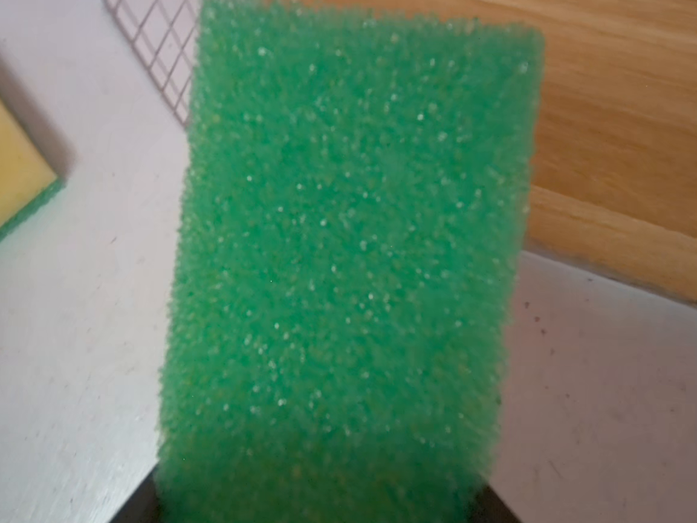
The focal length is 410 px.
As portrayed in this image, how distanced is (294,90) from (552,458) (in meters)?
0.160

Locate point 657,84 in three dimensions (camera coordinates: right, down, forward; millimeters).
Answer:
(129, -70, 183)

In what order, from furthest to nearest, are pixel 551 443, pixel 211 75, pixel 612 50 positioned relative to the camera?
pixel 612 50
pixel 551 443
pixel 211 75

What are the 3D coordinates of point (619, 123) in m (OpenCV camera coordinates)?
(0.112, -0.054, 0.180)

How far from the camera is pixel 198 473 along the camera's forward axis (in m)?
0.079

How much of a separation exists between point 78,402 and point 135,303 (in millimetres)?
45

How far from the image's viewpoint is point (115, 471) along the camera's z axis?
0.163 m

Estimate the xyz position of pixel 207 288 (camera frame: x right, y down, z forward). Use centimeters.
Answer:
(-2.7, 0.5, 7.5)

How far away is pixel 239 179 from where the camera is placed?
0.240 feet

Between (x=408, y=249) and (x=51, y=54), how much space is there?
24.1cm

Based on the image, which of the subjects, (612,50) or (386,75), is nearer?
(386,75)

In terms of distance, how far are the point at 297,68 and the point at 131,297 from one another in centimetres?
14.7

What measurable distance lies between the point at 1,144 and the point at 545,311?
0.826ft

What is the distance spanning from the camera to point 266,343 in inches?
3.07

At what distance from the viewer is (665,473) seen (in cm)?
16.5

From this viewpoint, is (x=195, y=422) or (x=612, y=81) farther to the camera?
(x=612, y=81)

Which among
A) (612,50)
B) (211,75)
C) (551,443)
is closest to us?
(211,75)

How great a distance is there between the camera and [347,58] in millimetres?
73

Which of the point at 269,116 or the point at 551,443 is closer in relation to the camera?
the point at 269,116

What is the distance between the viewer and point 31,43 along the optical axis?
20.6cm

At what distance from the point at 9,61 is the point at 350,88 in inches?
9.52

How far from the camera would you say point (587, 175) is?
17.5 centimetres

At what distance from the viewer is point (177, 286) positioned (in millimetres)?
77
